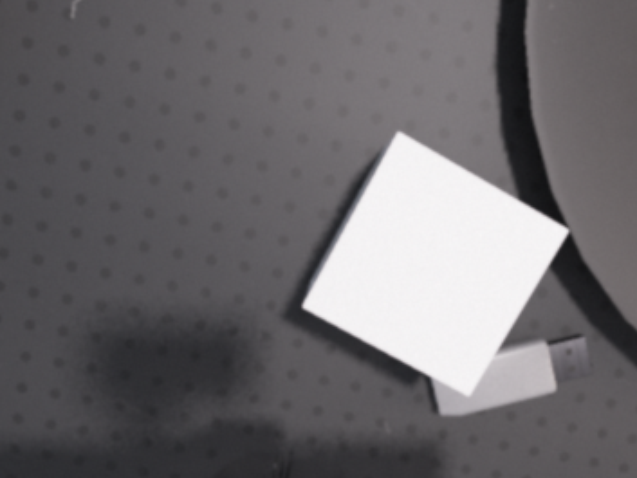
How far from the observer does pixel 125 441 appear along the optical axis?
20.9 cm

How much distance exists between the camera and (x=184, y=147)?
202 mm

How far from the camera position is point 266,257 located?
0.204m

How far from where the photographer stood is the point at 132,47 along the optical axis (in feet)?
0.660

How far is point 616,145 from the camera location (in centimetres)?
18.5

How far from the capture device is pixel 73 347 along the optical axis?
0.681 feet

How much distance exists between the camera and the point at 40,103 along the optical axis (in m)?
0.203
